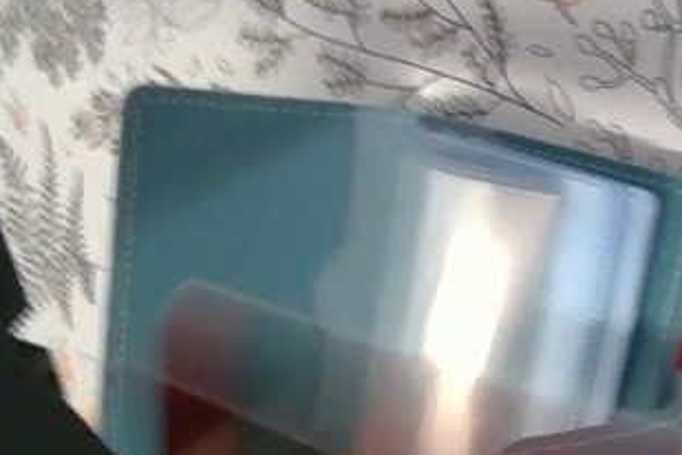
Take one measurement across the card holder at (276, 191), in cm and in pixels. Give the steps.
True size ≈ 13.3 cm
Edges: (112, 271), (677, 346)
Size in the image = √((677 - 112)² + (346 - 271)²) = 570 px
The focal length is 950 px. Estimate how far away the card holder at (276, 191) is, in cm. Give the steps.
Depth = focal length × true size / size in the image = 950 × 13.3 / 570 = 22.2 cm
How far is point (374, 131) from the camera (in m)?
0.25
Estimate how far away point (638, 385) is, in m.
0.21
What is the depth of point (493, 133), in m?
0.24
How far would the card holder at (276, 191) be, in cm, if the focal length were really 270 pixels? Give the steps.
Depth = focal length × true size / size in the image = 270 × 13.3 / 570 = 6.3 cm
